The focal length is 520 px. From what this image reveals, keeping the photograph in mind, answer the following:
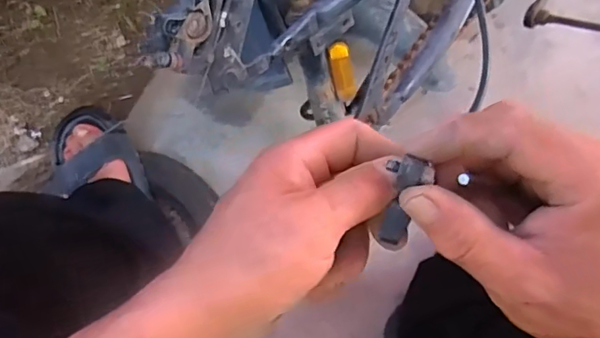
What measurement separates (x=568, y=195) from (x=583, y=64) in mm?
827

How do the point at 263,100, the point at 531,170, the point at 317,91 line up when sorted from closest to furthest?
the point at 531,170
the point at 317,91
the point at 263,100

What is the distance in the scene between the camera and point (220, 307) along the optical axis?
22.4 cm

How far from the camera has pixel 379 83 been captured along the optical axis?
348 mm

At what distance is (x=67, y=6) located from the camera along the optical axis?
93.5 centimetres

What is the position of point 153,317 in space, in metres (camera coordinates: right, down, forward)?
(-0.064, 0.064, 0.225)

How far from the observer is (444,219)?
0.745 ft

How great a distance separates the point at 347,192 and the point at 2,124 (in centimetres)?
84.1

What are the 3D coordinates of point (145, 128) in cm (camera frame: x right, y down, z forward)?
(-25.3, -6.6, 84.4)

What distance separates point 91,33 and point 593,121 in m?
0.87

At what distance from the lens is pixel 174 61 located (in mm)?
375

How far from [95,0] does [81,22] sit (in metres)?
0.05

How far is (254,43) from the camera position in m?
0.58

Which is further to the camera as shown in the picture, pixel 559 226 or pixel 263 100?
pixel 263 100

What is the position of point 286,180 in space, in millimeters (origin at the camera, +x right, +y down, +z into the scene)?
(-6, 5, 242)

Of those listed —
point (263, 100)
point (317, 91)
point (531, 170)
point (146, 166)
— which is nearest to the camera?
point (531, 170)

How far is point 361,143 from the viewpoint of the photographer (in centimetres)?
26.8

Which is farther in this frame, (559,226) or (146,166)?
(146,166)

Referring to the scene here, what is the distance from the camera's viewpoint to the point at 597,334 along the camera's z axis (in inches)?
9.02

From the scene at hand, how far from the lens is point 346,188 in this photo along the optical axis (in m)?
0.23

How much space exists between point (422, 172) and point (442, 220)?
0.02 m

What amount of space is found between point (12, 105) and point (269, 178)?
81.3 centimetres

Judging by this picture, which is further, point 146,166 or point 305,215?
point 146,166
